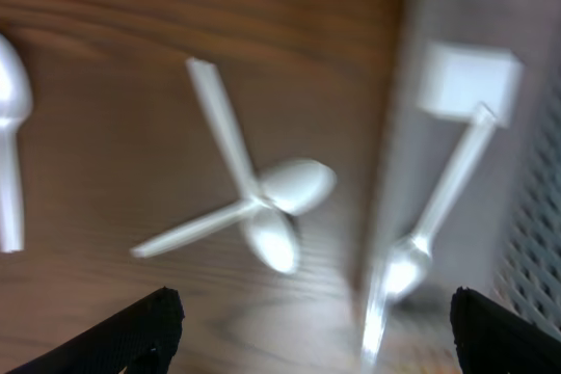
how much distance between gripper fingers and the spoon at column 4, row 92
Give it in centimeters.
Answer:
27.3 cm, roughly.
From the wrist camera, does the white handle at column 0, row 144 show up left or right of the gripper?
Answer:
Hmm, left.
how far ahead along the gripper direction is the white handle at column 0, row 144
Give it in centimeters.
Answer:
Around 17.0 cm to go.
